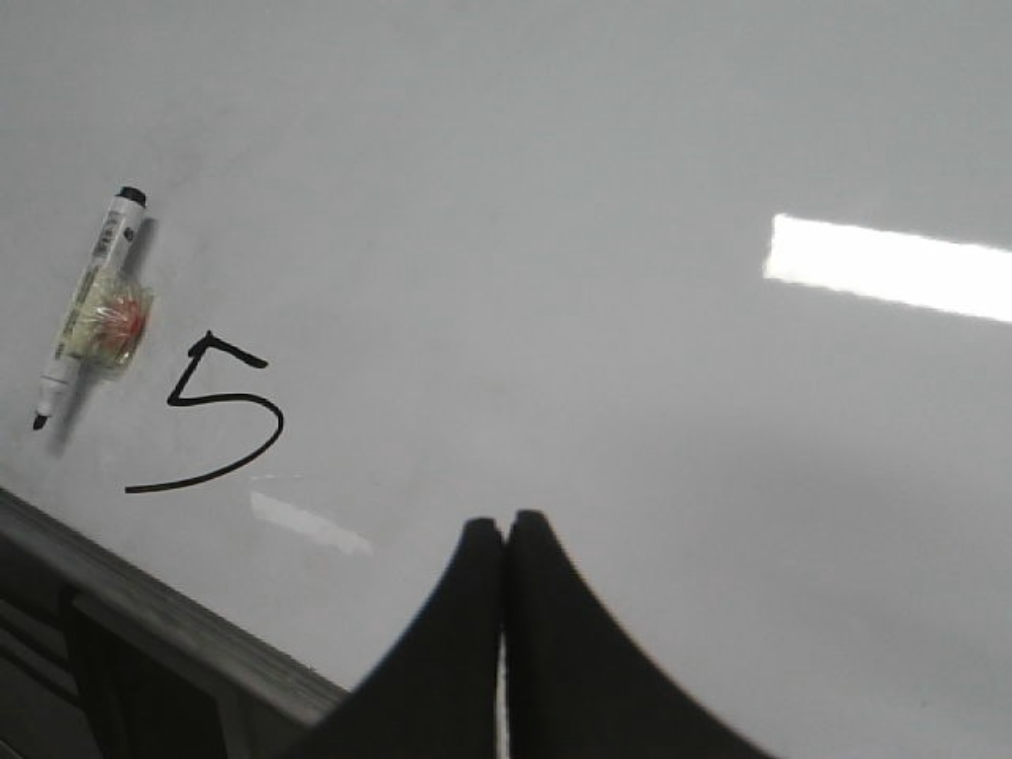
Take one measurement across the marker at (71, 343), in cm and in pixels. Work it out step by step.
Physical size: about 13.2 cm
Edges: (36, 429), (135, 190)
Apparent size = sqrt((135 - 36)^2 + (429 - 190)^2) = 259 px
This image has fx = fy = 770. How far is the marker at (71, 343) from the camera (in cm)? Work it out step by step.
Depth = focal length * physical size / apparent size = 770 * 13.2 / 259 = 39.2 cm
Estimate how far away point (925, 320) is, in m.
0.27
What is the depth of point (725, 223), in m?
0.31
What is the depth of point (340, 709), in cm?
6.9
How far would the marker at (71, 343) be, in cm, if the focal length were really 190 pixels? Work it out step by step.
Depth = focal length * physical size / apparent size = 190 * 13.2 / 259 = 9.7 cm
